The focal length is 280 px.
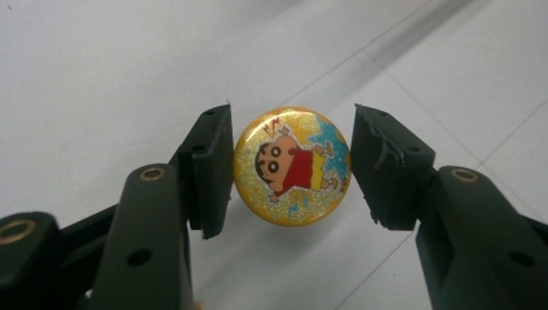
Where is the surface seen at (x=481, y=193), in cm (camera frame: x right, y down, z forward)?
(5.1, 0.9, 6.8)

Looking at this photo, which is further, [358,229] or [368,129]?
[358,229]

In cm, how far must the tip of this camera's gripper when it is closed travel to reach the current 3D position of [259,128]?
1.6

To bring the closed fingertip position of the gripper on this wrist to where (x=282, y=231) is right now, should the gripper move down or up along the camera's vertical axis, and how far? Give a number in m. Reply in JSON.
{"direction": "down", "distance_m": 0.041}

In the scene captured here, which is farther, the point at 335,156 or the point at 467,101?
the point at 467,101

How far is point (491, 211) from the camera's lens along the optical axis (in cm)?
6.2

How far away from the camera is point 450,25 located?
180 mm

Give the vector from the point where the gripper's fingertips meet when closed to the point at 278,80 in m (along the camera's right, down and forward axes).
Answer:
(-0.002, -0.038, 0.053)

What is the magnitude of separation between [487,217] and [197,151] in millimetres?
73

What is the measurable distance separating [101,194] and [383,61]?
0.561ft

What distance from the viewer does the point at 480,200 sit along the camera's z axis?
6.6cm

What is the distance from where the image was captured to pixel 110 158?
0.464 ft

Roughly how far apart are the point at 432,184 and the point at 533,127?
136 mm

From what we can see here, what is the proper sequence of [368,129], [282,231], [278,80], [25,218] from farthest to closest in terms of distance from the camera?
[278,80] > [282,231] > [368,129] > [25,218]

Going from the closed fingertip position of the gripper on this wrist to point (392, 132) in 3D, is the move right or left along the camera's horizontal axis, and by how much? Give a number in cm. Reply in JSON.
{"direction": "right", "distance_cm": 3.3}

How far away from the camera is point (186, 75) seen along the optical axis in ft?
0.520

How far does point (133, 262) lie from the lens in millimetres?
53

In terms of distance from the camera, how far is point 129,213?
63 mm

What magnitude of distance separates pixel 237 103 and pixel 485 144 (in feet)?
0.457

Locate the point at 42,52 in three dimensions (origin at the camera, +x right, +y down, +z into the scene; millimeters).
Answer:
(-132, -59, 159)

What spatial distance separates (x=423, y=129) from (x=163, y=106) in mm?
143

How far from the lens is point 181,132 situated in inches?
5.81

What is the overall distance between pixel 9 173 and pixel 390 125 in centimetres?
17.5

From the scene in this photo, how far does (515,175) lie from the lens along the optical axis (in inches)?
5.89

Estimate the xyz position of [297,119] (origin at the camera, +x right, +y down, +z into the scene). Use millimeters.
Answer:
(8, -12, 96)

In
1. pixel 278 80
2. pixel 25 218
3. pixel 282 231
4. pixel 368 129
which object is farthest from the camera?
pixel 278 80
